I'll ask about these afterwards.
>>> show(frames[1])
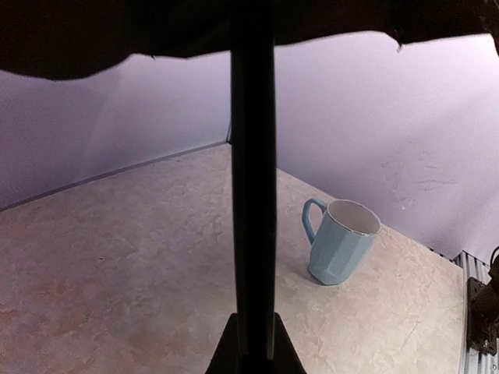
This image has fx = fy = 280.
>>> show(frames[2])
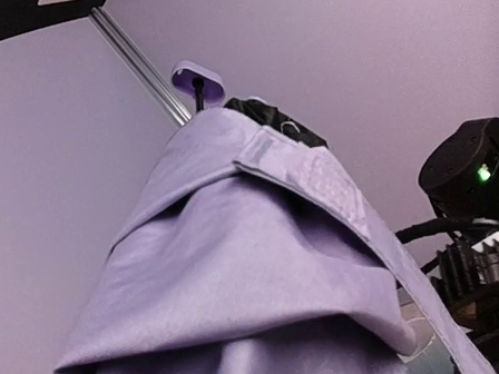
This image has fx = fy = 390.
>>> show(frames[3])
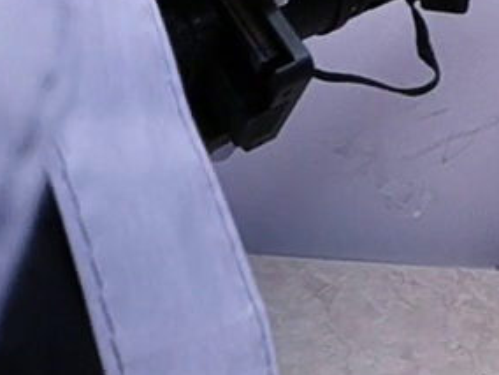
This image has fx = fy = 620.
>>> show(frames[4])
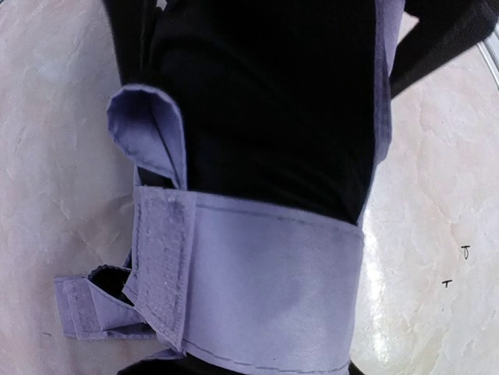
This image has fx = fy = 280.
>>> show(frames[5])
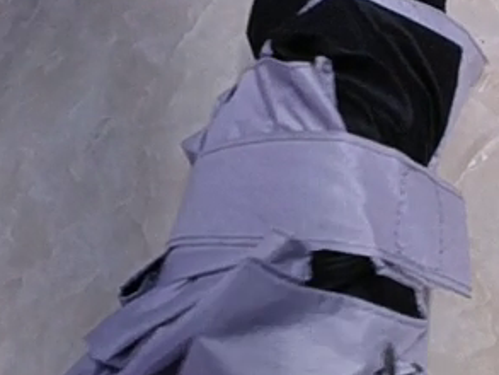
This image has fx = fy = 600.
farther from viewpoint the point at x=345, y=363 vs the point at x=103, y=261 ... The point at x=103, y=261.
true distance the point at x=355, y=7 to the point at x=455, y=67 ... 3 cm.
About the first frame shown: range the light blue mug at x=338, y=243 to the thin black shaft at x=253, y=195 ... 31 cm.
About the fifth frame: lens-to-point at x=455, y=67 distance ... 16 cm.
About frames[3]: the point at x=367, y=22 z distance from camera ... 67 cm.
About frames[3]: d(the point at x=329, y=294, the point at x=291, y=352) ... 11 cm.
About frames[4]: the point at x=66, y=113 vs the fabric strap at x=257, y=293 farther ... The point at x=66, y=113.
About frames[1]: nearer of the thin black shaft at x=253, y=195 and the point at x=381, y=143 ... The thin black shaft at x=253, y=195.
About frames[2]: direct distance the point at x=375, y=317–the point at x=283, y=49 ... 70 cm.
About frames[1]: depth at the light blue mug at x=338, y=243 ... 34 cm.
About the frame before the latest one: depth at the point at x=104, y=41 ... 13 cm.
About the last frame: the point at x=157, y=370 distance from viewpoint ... 13 cm.
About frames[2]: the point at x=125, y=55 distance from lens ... 83 cm.
